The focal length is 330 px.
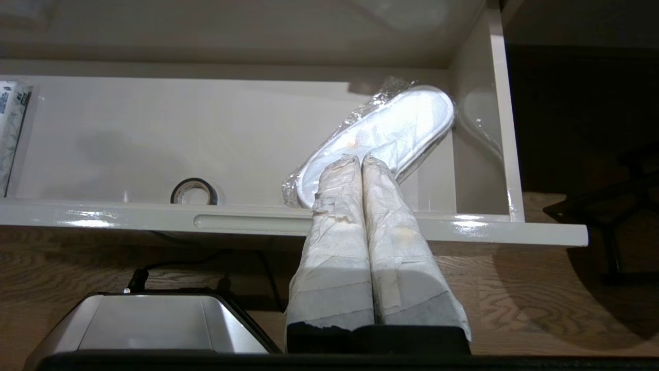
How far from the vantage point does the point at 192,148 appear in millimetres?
517

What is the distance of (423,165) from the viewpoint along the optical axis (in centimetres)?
51.3

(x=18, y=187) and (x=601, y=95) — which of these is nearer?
(x=18, y=187)

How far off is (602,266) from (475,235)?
33.33 inches

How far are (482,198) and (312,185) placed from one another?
0.729 feet

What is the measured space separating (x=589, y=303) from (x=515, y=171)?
726 mm

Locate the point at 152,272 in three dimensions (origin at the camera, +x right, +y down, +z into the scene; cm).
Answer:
(-45.9, 22.1, 85.0)

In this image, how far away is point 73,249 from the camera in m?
0.87

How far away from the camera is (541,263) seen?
856 mm

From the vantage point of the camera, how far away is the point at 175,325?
22.79 inches

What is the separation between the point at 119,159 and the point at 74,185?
0.245 feet

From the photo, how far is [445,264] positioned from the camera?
2.803ft

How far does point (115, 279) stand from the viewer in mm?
846

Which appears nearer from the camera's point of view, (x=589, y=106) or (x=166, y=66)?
(x=166, y=66)

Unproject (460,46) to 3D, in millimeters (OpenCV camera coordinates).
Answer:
(189, -206, 487)

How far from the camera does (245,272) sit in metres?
0.85

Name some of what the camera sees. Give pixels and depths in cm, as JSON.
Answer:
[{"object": "slot handle", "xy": [247, 222], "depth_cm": 28.7}, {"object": "slippers", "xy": [381, 134], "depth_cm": 48.3}]
